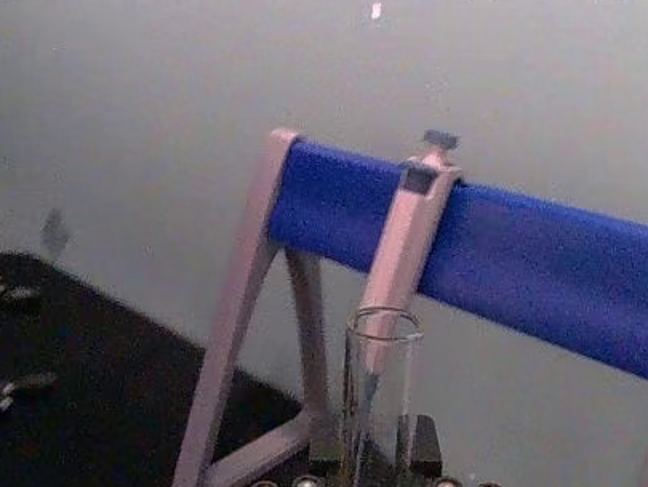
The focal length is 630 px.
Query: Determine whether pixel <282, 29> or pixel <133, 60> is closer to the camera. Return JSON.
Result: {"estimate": "pixel <282, 29>"}
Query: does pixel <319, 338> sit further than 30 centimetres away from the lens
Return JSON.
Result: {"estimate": true}
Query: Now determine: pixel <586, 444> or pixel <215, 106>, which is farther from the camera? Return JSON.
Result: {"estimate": "pixel <215, 106>"}
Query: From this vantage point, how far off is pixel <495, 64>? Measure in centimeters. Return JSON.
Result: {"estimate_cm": 43.5}
